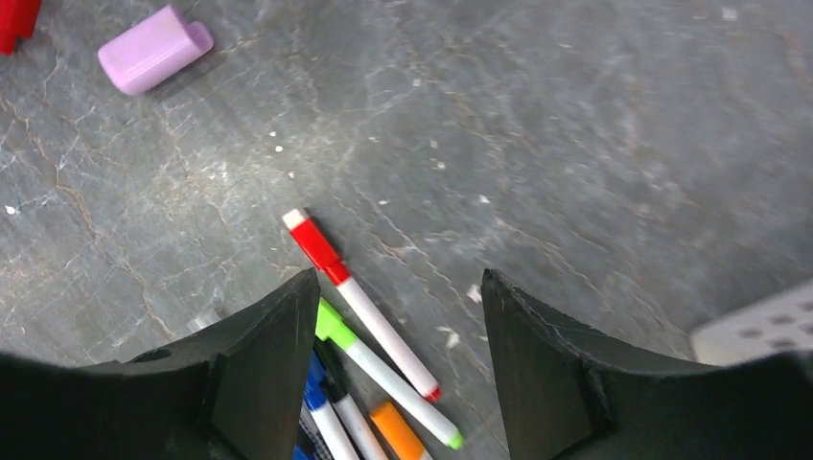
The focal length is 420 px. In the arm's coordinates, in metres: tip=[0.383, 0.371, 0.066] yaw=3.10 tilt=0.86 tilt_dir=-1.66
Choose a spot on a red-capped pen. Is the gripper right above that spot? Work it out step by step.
Red-capped pen: at (360, 301)
Going straight down, the gripper lands at: (396, 262)
Offset right in the image ~ -0.017 m
Offset up in the image ~ -0.017 m
Image right, in the arm's axes = (cos(yaw), sin(yaw)) = (cos(3.10), sin(3.10)) = (-0.999, 0.042)
Image up, in the arm's axes = (-sin(yaw), cos(yaw)) = (-0.042, -0.999)
Move = offset right * image right + offset up * image up = -0.017 * (-0.999, 0.042) + (-0.017) * (-0.042, -0.999) = (0.018, 0.016) m
Goal = tip + move = (0.383, 0.371) + (0.018, 0.016) = (0.401, 0.387) m
Distance to move = sqrt(0.018**2 + 0.016**2) = 0.024 m
Lined up (within 0.02 m)? 0.024 >= 0.02, so no
